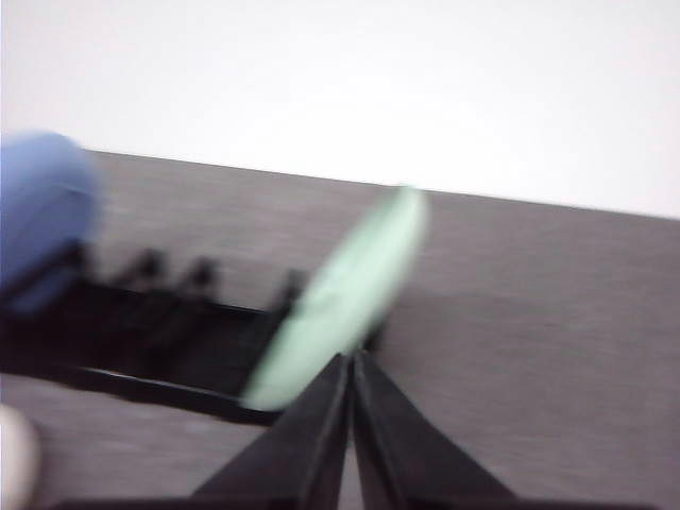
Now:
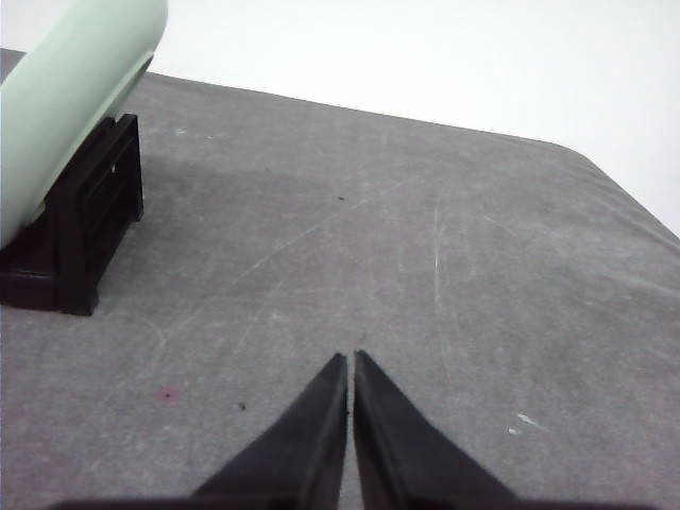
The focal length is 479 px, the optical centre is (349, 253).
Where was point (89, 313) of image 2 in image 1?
hidden
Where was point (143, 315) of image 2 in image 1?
hidden
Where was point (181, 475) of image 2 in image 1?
out of view
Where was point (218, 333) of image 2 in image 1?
hidden
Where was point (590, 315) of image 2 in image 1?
out of view
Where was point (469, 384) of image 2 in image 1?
out of view
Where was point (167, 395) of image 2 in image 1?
out of view
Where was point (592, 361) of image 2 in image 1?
out of view
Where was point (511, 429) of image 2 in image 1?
out of view
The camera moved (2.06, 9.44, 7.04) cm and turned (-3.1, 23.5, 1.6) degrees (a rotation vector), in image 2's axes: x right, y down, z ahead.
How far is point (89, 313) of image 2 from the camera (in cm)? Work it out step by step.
Match in image 1: hidden, so can't triangulate
Depth by eye ≈ 27.3 cm
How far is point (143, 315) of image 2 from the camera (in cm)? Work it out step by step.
Match in image 1: hidden, so can't triangulate
Depth by eye ≈ 28.1 cm
